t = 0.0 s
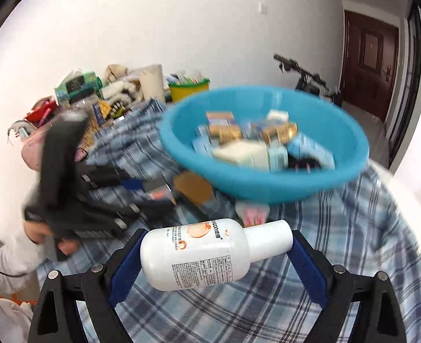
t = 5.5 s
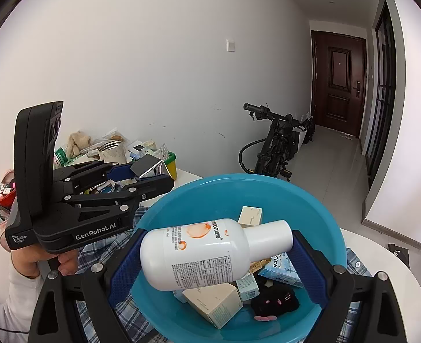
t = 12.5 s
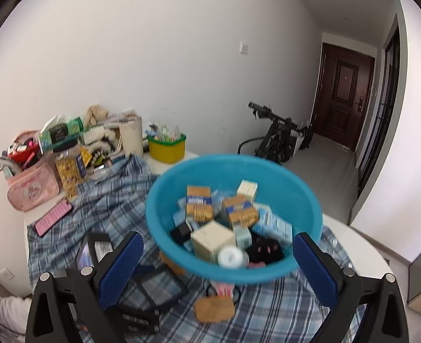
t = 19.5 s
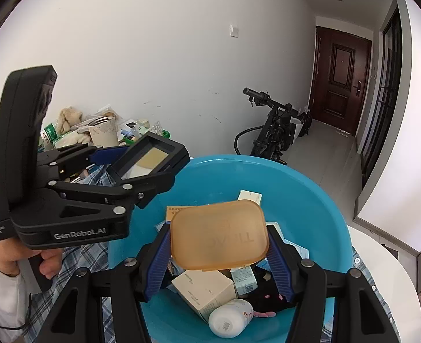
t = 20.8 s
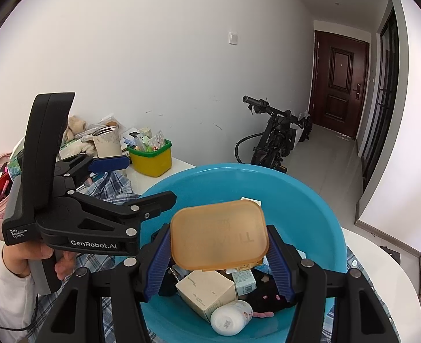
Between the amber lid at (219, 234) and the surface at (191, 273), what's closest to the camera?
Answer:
amber lid at (219, 234)
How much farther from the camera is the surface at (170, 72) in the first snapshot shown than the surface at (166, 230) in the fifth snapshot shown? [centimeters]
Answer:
69.7
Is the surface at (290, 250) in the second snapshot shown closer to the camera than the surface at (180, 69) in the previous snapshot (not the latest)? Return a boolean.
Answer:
true
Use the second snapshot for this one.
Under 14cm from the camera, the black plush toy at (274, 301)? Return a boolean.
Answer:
false
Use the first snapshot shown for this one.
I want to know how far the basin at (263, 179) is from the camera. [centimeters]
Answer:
14.9
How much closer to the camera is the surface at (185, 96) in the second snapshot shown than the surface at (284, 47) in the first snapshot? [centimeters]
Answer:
27.4
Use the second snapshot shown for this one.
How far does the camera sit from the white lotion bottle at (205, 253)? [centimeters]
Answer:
8.5
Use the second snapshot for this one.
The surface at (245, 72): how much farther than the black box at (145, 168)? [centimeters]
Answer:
111.0
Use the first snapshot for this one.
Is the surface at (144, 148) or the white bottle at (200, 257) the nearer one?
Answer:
white bottle at (200, 257)
